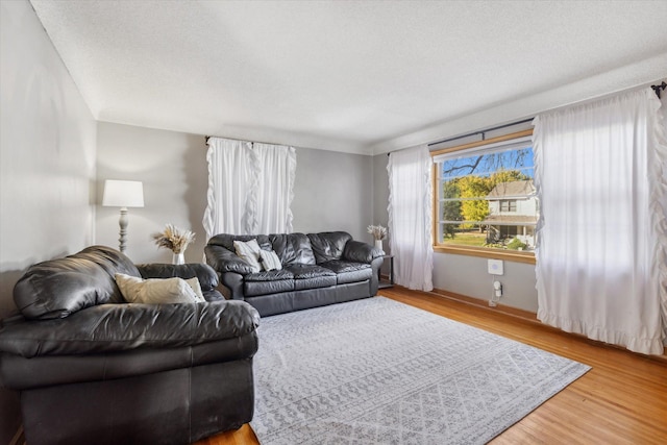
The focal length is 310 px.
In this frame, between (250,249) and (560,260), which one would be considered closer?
(560,260)

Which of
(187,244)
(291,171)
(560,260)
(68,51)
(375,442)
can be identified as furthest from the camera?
(291,171)

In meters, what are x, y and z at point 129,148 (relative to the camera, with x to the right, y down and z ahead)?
(-2.62, -0.95, 4.05)

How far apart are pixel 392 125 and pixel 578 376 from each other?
3.52 metres

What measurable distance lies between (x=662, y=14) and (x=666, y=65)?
79 cm

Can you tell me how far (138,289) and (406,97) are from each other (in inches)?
121

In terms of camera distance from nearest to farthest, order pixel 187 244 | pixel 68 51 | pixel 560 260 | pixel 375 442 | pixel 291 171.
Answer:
pixel 375 442, pixel 68 51, pixel 560 260, pixel 187 244, pixel 291 171

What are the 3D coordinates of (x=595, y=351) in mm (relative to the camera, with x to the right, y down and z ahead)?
(2275, 1122, 2734)

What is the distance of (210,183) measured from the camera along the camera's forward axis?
437 centimetres

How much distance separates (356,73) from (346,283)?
256 cm

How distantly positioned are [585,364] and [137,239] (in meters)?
4.88

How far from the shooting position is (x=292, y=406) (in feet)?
6.28

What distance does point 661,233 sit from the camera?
101 inches

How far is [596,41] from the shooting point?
2.35 metres

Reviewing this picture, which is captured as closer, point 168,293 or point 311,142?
point 168,293

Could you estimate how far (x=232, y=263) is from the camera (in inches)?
141

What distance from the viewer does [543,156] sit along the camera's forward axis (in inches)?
131

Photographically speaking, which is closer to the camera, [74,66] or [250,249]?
[74,66]

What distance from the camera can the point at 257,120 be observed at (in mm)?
4293

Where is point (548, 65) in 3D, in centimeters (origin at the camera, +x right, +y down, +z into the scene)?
(186, -136, 272)

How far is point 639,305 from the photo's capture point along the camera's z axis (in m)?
2.64

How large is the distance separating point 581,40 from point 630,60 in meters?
0.76

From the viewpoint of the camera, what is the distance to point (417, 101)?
11.8 ft
